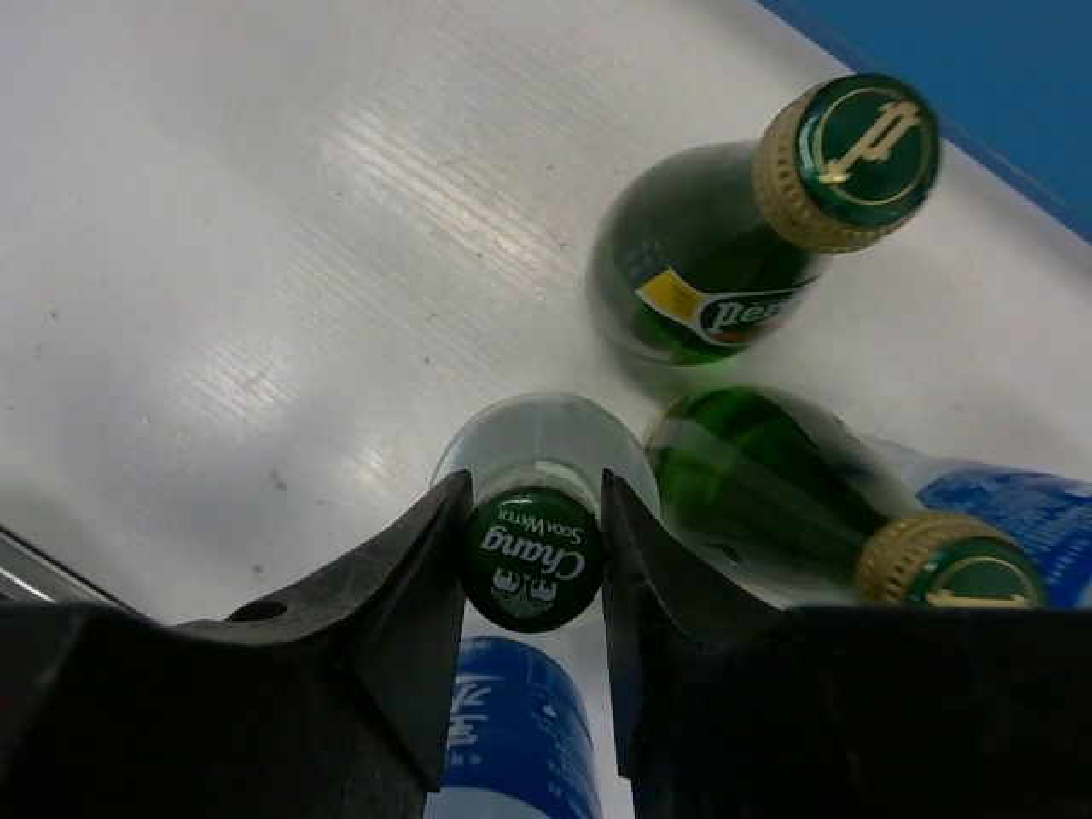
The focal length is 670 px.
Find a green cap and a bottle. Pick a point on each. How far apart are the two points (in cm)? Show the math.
Green cap: at (543, 538), depth ≈ 10.2 cm
Bottle: at (714, 243), depth ≈ 15.5 cm
Difference in the image plane ≈ 6.9 cm
Depth difference = 15.5 - 10.2 = 5.3 cm
Distance = √(difference in the image plane² + depth difference²) = √(6.9² + 5.3²) = 8.7 cm
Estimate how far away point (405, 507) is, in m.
0.294
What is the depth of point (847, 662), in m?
0.032
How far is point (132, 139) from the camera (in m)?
0.281
